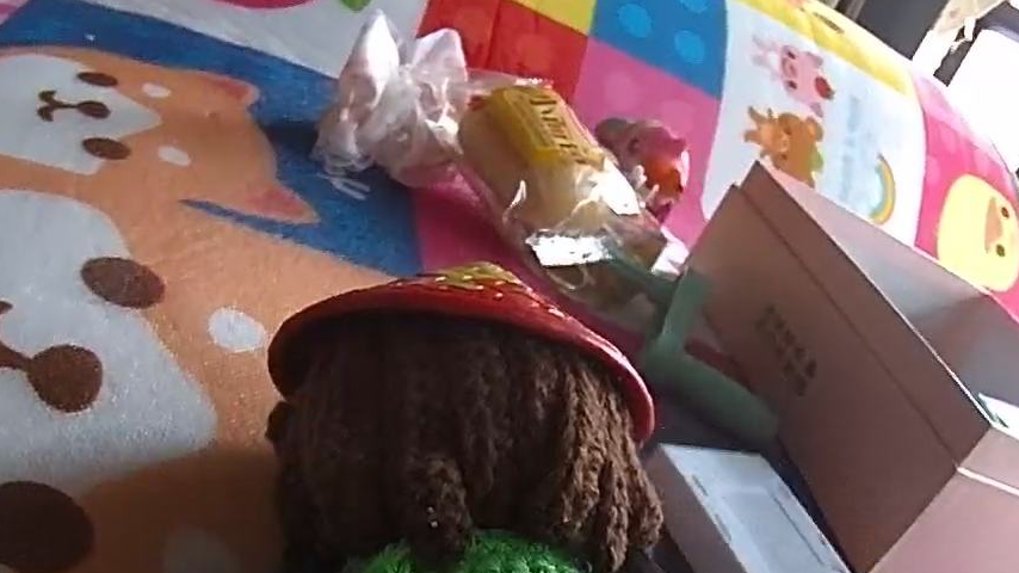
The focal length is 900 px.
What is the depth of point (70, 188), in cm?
24.8
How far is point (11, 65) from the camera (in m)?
0.310
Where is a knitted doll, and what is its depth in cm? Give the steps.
Pixel: (457, 438)
Edge pixels: (294, 546), (655, 540)
Size in the image = sqrt((655 - 294)^2 + (546 - 540)^2) = 361 px
Actual size ≈ 5.4 cm
Depth = focal length * actual size / size in the image = 900 * 5.4 / 361 = 13.5 cm
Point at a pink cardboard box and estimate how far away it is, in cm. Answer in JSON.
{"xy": [955, 461], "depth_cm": 24.9}
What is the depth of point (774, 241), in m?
0.368
